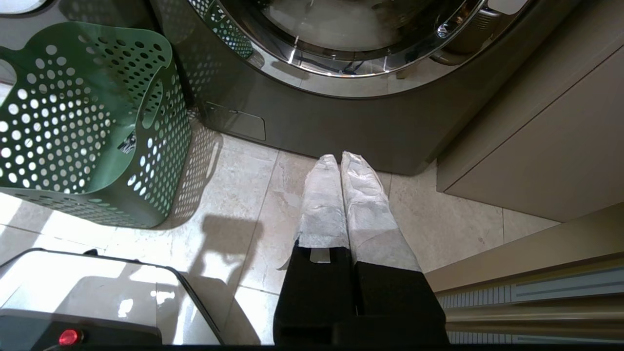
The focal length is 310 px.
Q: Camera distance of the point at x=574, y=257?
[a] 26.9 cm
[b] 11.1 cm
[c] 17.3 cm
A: a
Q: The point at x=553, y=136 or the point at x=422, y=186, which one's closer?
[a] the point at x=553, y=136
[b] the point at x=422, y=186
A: a
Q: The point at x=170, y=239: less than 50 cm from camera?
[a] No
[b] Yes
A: a
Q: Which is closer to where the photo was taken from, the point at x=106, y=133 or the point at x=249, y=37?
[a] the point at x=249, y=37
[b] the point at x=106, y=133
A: a
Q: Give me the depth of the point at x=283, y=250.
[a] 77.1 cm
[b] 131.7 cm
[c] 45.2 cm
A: a
